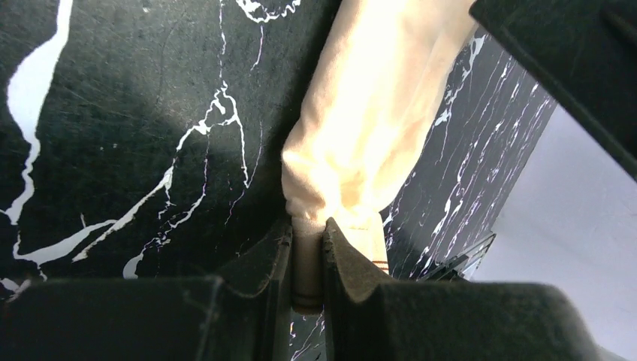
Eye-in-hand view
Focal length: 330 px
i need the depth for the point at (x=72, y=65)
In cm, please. approximately 7.1 cm
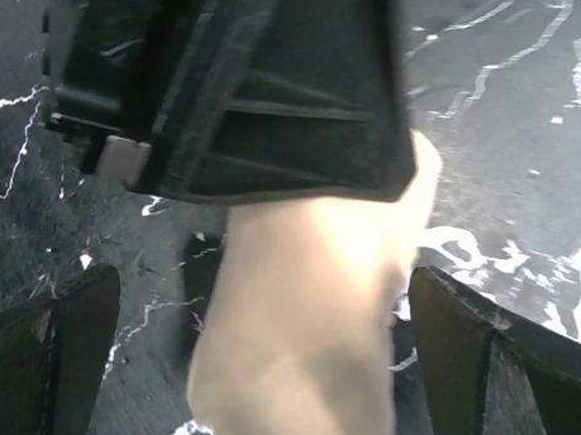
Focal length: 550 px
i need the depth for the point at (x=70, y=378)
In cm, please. approximately 11.5 cm
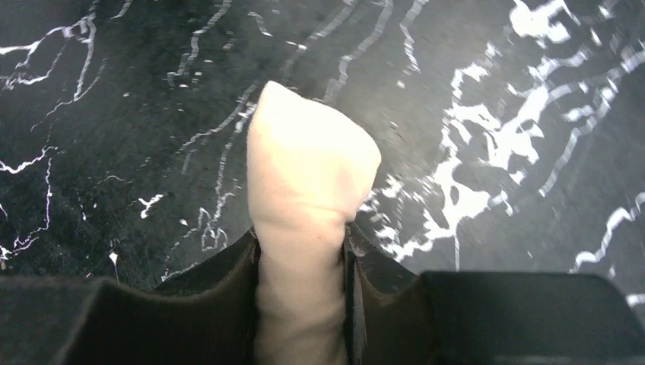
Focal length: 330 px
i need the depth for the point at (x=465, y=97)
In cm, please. approximately 14.7 cm
